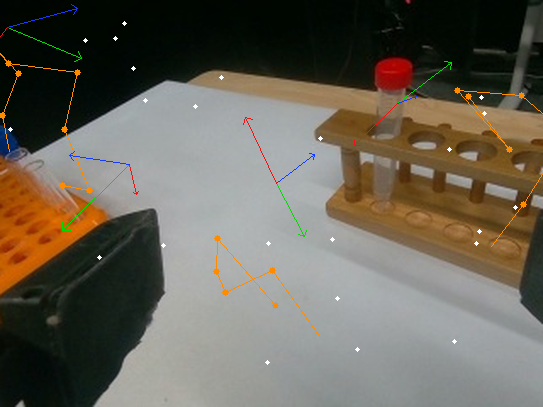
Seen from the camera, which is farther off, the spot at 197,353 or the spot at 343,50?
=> The spot at 343,50.
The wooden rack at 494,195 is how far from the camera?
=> Around 26.9cm.
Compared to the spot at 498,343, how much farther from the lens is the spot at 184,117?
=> Around 32.6cm.
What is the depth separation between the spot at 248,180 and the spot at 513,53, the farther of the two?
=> Around 143.7cm.
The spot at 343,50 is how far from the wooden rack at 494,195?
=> Around 140.8cm.
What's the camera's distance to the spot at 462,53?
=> Around 151.2cm.
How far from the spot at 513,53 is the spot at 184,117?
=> Around 201.0cm.
